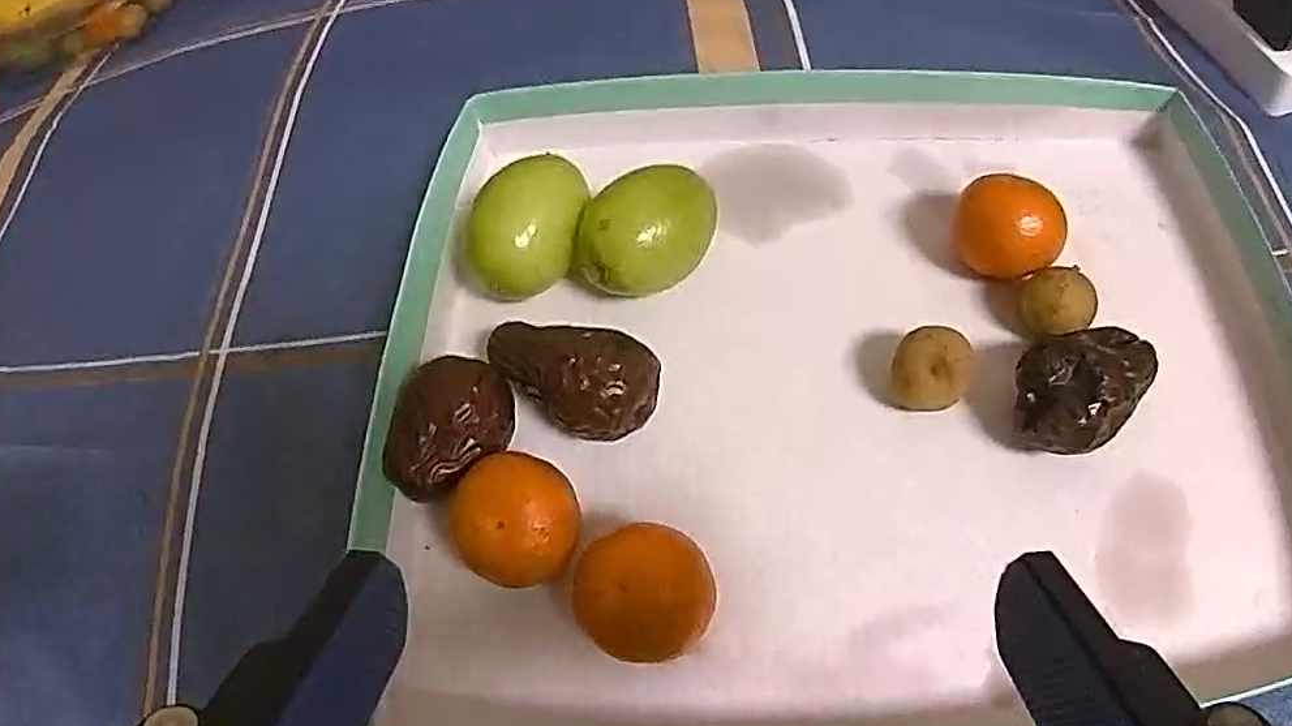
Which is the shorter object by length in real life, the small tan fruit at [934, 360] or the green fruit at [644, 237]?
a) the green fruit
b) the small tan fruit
b
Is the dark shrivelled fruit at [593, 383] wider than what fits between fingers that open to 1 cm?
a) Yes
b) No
a
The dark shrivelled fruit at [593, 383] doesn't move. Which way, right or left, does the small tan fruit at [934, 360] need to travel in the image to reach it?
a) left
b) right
a
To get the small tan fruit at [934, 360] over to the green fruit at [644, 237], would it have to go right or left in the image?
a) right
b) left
b
